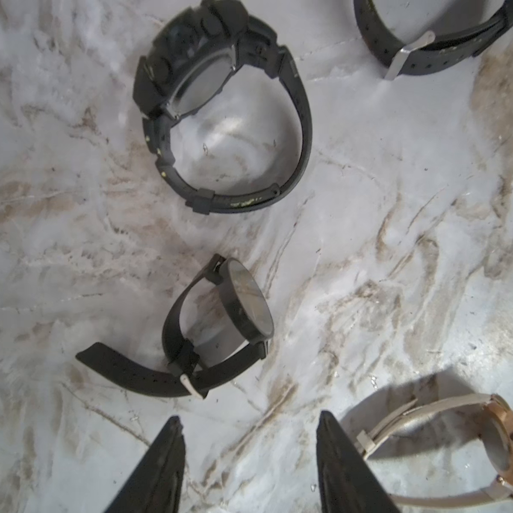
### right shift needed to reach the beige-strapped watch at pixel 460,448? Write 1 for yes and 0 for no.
1

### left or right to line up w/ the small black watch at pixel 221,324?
left

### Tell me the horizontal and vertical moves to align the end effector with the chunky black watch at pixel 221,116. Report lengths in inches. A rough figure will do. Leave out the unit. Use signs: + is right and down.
[+0, -3]

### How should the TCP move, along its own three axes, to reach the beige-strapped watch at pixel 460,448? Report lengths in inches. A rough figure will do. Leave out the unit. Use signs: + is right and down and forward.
[+4, +2, +1]

